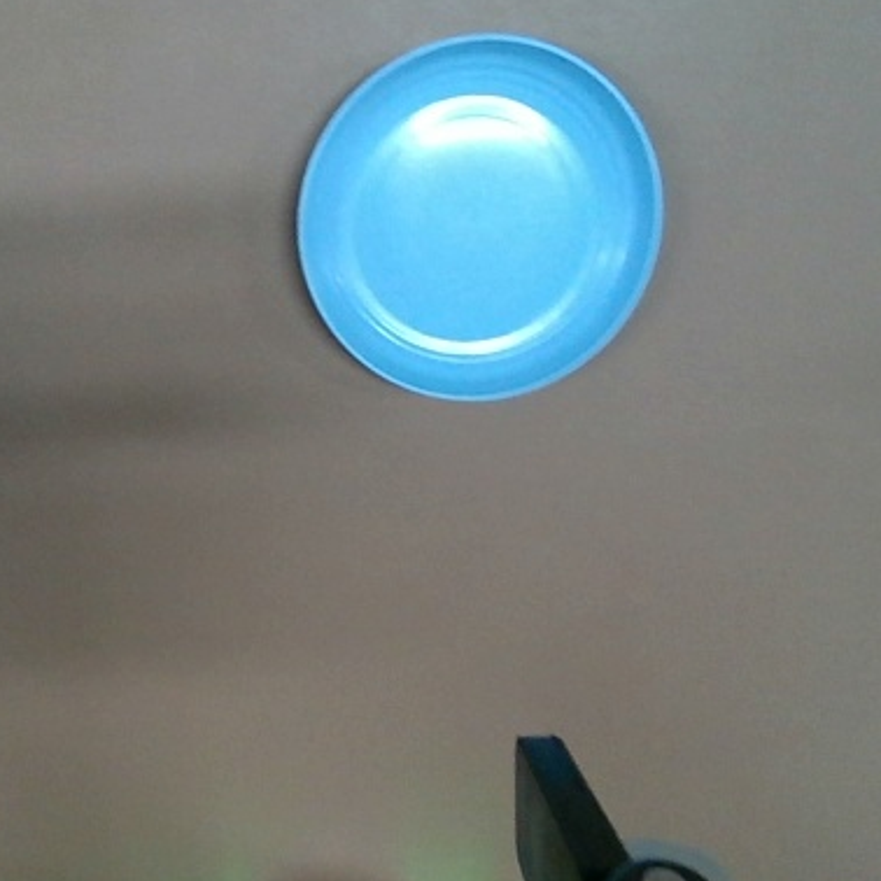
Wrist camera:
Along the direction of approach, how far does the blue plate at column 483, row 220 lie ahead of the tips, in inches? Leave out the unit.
14.1
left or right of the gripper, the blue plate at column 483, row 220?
right
